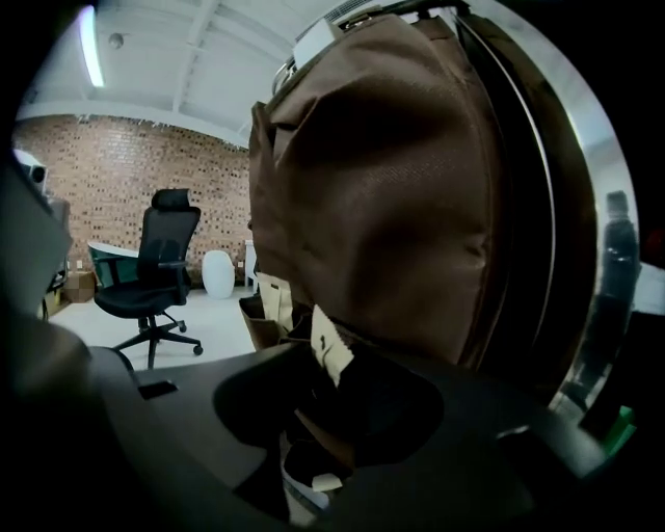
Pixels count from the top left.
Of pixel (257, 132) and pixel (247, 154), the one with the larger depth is pixel (247, 154).
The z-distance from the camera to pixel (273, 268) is 15.8 centimetres.
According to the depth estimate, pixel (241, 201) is 229.0 centimetres from the camera.
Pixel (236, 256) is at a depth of 239.3 centimetres.
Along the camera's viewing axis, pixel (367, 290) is 9.3 centimetres out.
